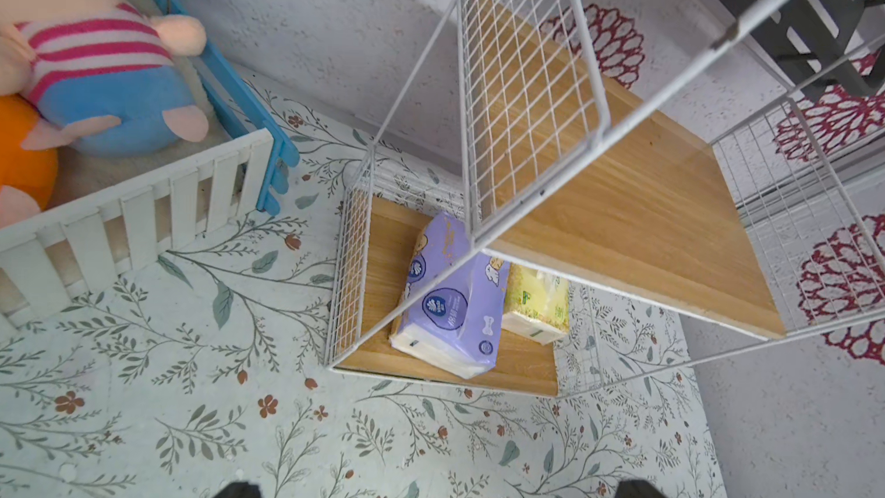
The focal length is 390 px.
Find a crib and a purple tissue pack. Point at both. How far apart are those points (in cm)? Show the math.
Crib: pixel (7, 277), depth ≈ 22.3 cm
Purple tissue pack: pixel (450, 325), depth ≈ 36.8 cm
Difference across the image ≈ 25.8 cm
Depth difference = 36.8 - 22.3 = 14.5 cm
Total distance = √(difference across the image² + depth difference²) = √(25.8² + 14.5²) = 29.6 cm
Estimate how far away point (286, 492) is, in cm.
31.3
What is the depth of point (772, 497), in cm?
62.0
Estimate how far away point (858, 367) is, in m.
0.572
